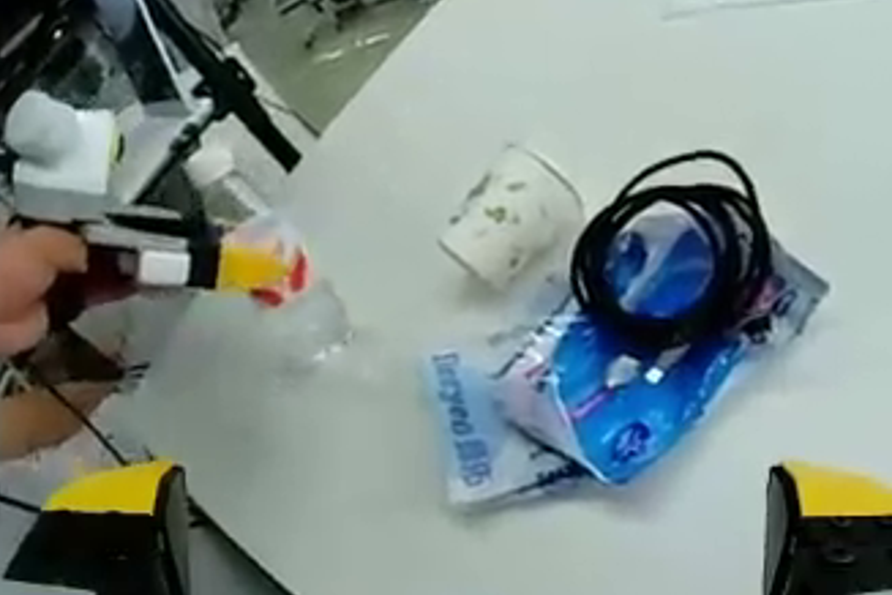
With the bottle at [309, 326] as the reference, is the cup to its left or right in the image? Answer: right
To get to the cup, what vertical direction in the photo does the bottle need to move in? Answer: up
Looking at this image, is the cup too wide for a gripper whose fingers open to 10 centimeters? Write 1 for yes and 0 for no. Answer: 0
